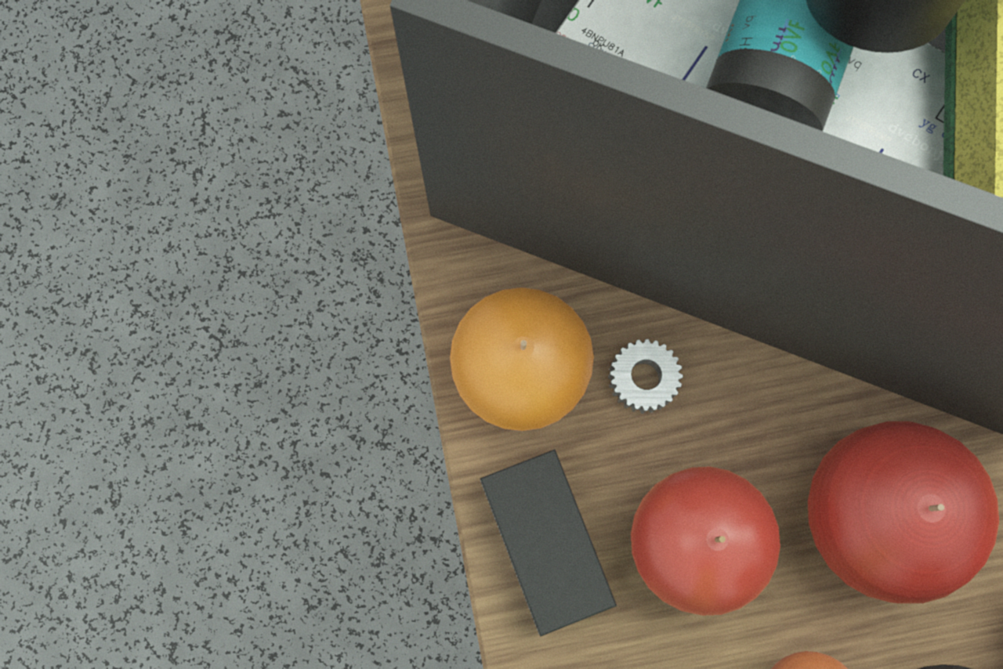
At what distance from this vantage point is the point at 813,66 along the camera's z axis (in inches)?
17.43

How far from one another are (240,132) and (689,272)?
1125 mm

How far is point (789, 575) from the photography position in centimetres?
53.1

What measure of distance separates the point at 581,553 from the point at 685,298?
0.125 meters

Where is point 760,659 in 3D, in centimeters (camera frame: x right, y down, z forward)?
(11.7, 14.7, 52.4)

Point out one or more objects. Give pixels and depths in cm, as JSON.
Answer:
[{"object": "box", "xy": [548, 543], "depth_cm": 51.1}]

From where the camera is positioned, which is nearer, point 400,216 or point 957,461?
point 957,461

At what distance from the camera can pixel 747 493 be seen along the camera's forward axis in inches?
19.25

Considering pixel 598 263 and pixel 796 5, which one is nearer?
pixel 796 5

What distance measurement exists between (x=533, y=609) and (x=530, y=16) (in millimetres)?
281

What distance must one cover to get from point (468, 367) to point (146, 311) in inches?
41.56

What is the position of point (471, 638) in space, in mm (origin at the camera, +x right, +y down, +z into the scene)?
(-36, 365, 1387)

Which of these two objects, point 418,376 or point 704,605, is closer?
point 704,605

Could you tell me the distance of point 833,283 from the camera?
1.416 ft

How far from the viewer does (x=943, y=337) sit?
44.2 cm

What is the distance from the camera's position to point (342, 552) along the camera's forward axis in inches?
55.32

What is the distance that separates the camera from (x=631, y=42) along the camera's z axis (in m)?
0.505

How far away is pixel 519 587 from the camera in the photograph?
53.0 centimetres
